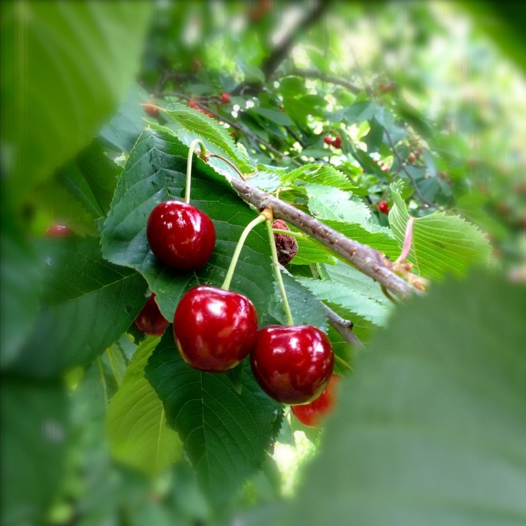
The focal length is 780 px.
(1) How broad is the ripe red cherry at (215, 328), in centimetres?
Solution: 2.2 cm
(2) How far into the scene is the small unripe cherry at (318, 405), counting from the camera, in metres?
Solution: 0.245 m
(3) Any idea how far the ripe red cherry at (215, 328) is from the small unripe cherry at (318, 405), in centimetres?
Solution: 6.4 cm
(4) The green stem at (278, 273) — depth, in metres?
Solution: 0.225 m
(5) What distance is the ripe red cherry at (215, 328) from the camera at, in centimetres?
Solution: 19.5 cm
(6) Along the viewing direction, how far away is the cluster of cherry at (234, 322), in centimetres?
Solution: 20.0 cm
